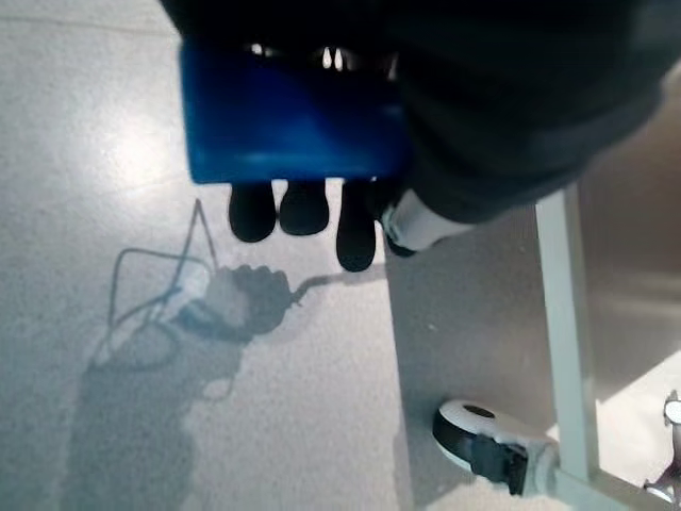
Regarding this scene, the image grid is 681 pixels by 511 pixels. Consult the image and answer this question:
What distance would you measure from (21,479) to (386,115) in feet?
1.394

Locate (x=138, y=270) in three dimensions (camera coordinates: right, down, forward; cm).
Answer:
(-20.8, -0.4, 33.4)

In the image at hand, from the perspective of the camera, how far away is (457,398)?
0.503 m

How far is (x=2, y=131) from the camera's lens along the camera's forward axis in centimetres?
29.2

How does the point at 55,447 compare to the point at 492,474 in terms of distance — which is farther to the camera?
the point at 492,474

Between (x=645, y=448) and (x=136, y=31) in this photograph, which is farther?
(x=645, y=448)

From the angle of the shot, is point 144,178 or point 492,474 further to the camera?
point 492,474

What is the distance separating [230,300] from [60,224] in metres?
0.167

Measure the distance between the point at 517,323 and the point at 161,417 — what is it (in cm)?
53.5

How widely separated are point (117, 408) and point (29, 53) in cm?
34.2

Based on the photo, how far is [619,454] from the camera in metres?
0.731

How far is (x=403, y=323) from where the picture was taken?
1.533 ft

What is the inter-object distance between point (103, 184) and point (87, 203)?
2.4 cm

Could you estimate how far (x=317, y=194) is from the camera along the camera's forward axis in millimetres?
132

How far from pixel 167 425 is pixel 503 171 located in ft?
1.275

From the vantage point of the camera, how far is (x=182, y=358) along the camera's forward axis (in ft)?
1.139

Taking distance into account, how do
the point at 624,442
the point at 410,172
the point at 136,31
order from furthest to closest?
the point at 624,442 > the point at 136,31 > the point at 410,172

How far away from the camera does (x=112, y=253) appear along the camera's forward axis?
0.324 meters

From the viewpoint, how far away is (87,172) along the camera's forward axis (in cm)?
31.9

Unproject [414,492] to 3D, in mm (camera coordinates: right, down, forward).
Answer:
(95, 304, 467)

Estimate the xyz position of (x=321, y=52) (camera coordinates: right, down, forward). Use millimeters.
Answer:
(-7, -59, 89)

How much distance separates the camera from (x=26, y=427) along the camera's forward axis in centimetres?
29.2

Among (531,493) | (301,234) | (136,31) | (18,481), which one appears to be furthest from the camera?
(531,493)
